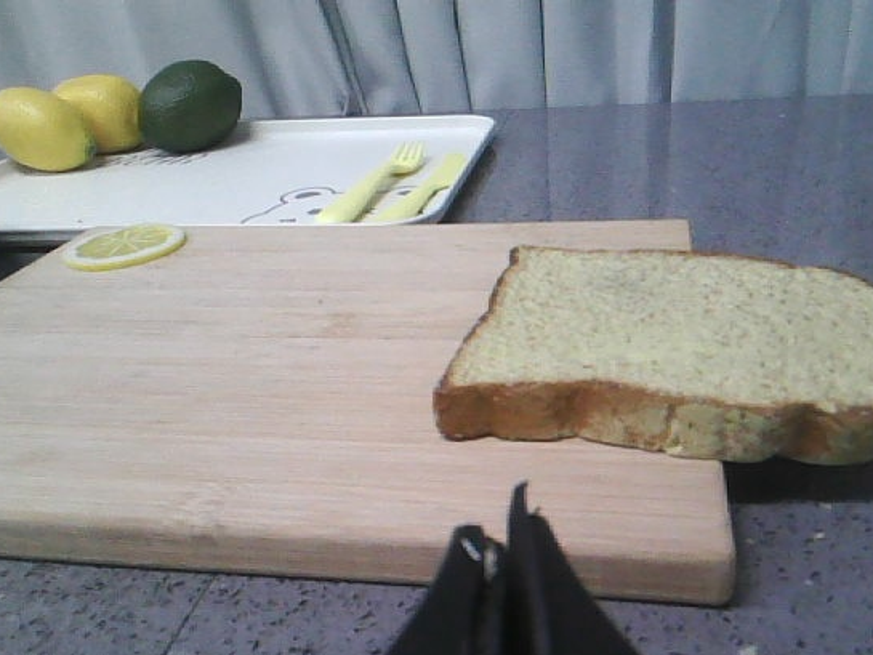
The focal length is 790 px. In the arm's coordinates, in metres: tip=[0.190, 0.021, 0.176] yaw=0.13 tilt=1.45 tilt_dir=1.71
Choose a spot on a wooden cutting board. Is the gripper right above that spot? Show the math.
Wooden cutting board: pixel (271, 385)
Where the gripper would land: below the picture
Gap right in the picture ≈ -0.086 m
Gap up in the picture ≈ 0.157 m
Picture right, in the arm's axes = (cos(yaw), sin(yaw)) = (cos(0.13), sin(0.13)) = (0.992, 0.130)
Picture up, in the arm's axes = (-sin(yaw), cos(yaw)) = (-0.130, 0.992)
Move = gap right × picture right + gap up × picture up = -0.086 × (0.992, 0.130) + 0.157 × (-0.130, 0.992) = (-0.106, 0.145) m
New position = tip + move = (0.190, 0.021) + (-0.106, 0.145) = (0.084, 0.166) m
Length of the move = √((-0.106)² + 0.145²) = 0.180 m
Lined up (within 0.02 m)? 0.180 ≥ 0.02, so no
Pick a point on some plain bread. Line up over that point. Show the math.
Plain bread: pixel (684, 343)
Where the gripper would land: below the picture
Gap right in the picture ≈ 0.055 m
Gap up in the picture ≈ 0.137 m
Picture right, in the arm's axes = (cos(yaw), sin(yaw)) = (cos(0.13), sin(0.13)) = (0.992, 0.130)
Picture up, in the arm's axes = (-sin(yaw), cos(yaw)) = (-0.130, 0.992)
Move = gap right × picture right + gap up × picture up = 0.055 × (0.992, 0.130) + 0.137 × (-0.130, 0.992) = (0.037, 0.143) m
New position = tip + move = (0.190, 0.021) + (0.037, 0.143) = (0.227, 0.164) m
Length of the move = √(0.037² + 0.143²) = 0.148 m
Lined up to begin with (within 0.02 m)? 0.148 ≥ 0.02, so no
